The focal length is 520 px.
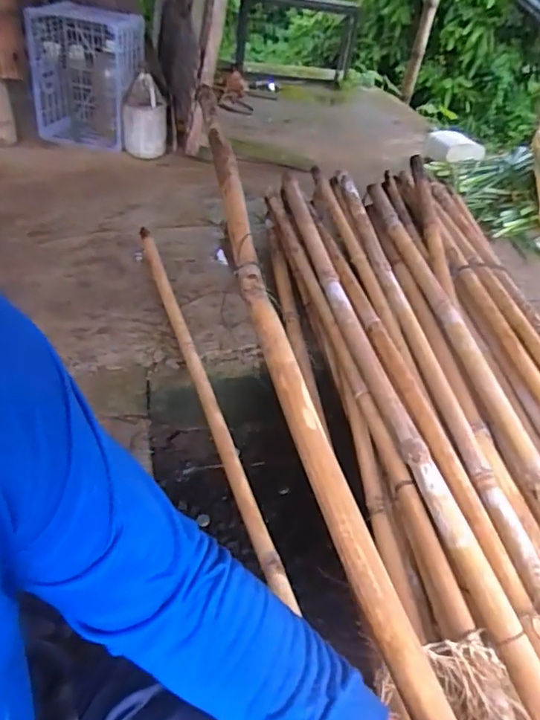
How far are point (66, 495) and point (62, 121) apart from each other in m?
1.95

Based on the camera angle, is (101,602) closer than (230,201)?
Yes

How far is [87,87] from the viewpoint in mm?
1841

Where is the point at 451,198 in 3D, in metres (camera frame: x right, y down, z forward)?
(0.470, -0.418, 1.331)

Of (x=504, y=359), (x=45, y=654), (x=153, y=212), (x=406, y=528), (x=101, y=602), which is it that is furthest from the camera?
(x=153, y=212)

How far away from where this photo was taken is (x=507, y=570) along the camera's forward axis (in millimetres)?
661

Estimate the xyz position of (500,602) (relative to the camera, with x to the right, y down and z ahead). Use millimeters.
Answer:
(272, 286, 608)

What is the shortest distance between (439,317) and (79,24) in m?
1.56

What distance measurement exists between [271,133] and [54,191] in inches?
40.90

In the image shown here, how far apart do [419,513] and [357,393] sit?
23.1 cm

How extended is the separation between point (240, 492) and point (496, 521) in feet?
1.23

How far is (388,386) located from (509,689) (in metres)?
0.43

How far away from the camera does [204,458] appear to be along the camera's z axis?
3.756 feet

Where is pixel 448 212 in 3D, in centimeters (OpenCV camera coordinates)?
(45.1, -37.2, 129.9)

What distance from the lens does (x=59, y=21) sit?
5.649ft

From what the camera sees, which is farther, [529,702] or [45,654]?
[529,702]

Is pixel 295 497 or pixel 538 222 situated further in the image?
pixel 538 222

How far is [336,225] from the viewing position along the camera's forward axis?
1246mm

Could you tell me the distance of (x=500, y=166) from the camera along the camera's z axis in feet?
6.03

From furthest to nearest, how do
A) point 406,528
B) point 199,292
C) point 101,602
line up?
point 199,292 → point 406,528 → point 101,602

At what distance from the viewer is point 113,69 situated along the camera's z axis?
1.74 m

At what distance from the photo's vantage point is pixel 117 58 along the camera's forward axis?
1719 mm

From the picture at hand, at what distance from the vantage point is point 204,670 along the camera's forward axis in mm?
352
